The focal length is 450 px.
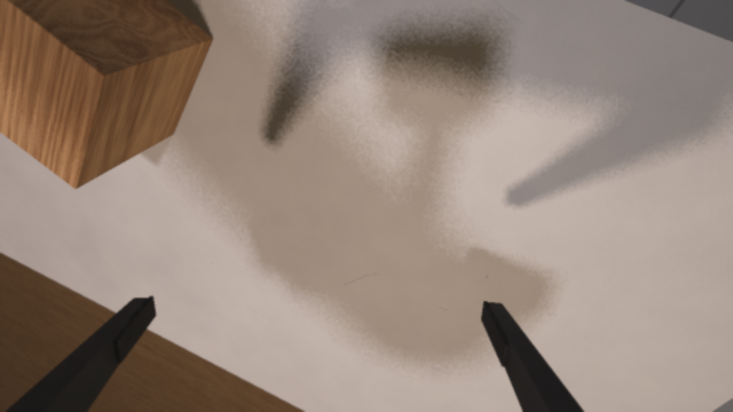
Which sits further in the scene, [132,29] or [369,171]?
[369,171]

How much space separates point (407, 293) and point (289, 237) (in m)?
0.07

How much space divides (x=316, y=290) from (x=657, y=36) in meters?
0.19

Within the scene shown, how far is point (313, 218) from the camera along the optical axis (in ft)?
0.72

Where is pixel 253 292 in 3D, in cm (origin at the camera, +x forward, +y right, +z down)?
(26.4, -6.7, 5.1)

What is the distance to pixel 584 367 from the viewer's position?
0.21 meters

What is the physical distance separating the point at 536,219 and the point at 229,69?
5.63 inches

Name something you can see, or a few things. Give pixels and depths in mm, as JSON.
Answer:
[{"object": "cube", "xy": [94, 79], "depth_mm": 143}]

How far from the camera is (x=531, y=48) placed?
15.0 cm

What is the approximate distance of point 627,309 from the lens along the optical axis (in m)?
0.19

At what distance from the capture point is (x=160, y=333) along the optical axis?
0.32 metres

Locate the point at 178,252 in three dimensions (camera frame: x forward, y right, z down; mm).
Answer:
(268, -113, 28)

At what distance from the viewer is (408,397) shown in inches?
10.52

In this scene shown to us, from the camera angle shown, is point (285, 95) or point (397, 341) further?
point (397, 341)

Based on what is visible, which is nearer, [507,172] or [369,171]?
[507,172]

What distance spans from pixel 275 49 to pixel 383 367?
183 millimetres

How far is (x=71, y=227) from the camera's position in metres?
0.29

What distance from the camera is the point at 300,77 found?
18.3 cm
